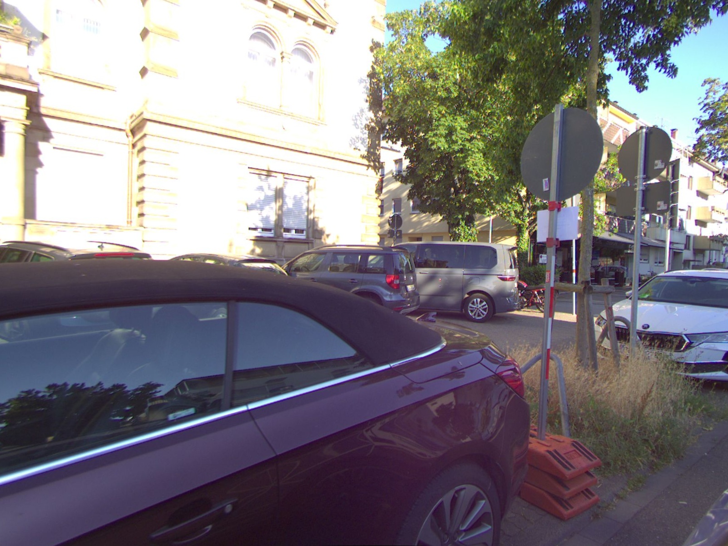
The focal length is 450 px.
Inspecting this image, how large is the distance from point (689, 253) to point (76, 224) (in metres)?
48.6

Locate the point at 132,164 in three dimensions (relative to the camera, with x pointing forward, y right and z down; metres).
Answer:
(12.36, -6.26, -2.82)

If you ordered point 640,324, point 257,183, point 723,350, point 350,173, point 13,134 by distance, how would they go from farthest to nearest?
point 350,173, point 257,183, point 13,134, point 640,324, point 723,350

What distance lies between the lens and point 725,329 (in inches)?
212

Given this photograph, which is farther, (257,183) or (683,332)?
(257,183)

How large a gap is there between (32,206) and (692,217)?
4985 cm

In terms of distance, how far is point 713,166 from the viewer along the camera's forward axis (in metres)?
45.6

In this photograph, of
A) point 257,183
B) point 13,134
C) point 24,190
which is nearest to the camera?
point 13,134

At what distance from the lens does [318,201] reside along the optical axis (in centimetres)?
1440

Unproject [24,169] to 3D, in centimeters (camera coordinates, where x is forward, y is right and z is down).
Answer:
(1099, -811, -240)

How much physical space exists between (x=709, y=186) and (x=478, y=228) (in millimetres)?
32247

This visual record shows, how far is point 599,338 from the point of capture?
17.6 feet

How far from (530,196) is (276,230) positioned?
13252mm

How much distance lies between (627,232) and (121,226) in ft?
87.7

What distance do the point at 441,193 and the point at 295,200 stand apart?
4.90 m

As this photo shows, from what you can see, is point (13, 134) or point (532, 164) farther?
point (13, 134)

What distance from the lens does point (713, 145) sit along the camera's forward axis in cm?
1965

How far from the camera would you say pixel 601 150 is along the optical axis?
109 inches

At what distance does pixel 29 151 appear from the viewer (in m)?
11.0

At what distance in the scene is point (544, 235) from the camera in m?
2.99

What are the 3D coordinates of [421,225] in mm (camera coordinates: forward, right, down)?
(30303, 3901, -3058)

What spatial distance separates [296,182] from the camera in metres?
14.1
